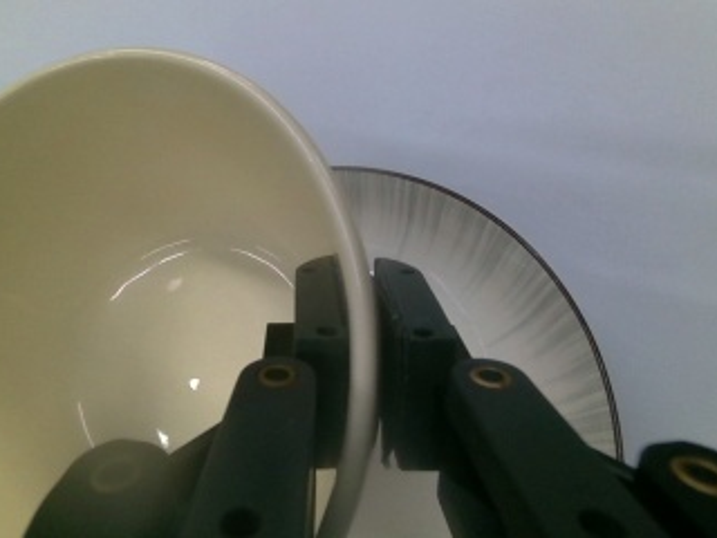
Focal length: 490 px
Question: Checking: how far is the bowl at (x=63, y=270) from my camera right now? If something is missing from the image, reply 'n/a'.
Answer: 162 millimetres.

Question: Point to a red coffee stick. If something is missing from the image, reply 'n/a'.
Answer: n/a

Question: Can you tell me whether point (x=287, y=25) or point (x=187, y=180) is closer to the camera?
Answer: Point (x=187, y=180).

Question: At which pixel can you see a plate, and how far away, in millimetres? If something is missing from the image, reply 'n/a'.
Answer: (x=511, y=294), 167 millimetres

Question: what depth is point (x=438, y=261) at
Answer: 182 millimetres.

